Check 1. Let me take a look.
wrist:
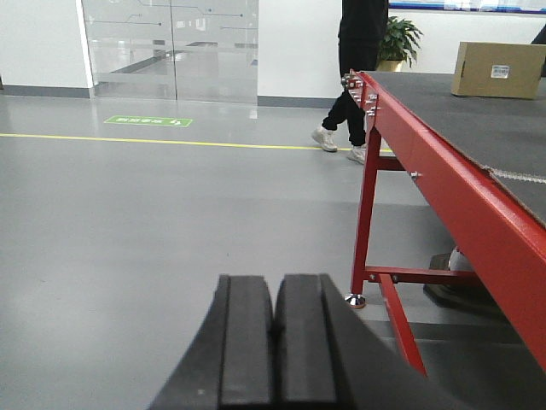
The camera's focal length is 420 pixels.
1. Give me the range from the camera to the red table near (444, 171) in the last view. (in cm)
73 cm
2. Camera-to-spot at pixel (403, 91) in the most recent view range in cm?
136 cm
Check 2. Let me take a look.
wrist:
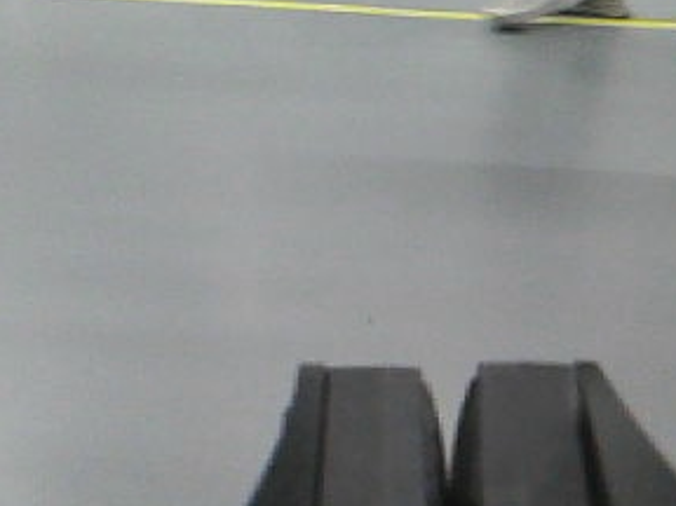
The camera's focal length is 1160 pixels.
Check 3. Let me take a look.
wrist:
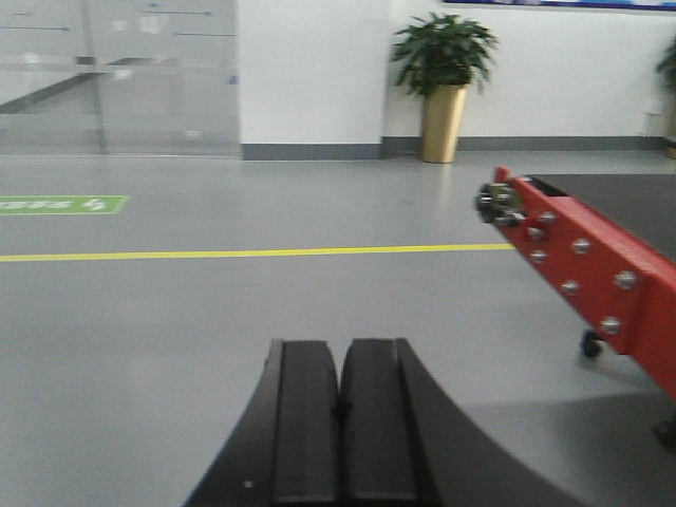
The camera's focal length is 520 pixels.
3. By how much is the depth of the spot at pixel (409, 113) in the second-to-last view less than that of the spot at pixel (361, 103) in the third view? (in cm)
92 cm
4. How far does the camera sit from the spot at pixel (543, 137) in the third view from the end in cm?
86 cm
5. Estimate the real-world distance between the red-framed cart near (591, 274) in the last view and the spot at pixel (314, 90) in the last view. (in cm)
290 cm
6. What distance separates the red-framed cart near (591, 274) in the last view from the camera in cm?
67 cm
